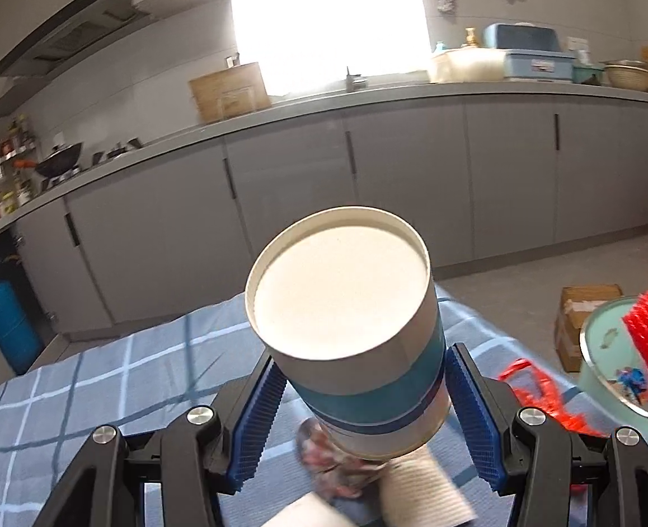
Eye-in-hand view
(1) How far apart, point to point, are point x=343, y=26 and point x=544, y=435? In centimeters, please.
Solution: roughly 177.9 cm
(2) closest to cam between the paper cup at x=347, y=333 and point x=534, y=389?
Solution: the paper cup at x=347, y=333
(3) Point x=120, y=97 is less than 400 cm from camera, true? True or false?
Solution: True.
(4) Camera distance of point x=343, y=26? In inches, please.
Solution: It's roughly 54.6 in from the lens.
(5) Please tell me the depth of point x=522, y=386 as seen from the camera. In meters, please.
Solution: Roughly 0.254 m from the viewpoint.
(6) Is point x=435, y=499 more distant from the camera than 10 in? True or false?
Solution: False.
